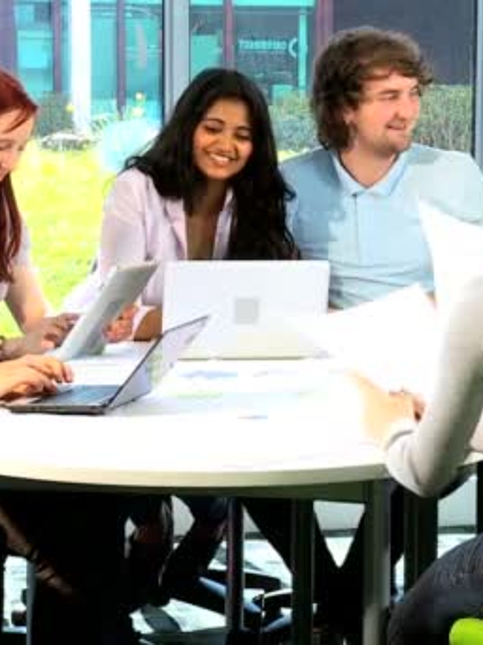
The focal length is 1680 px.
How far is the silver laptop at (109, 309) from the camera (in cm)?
310.0
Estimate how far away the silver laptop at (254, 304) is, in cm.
321.9
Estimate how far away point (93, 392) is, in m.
2.846
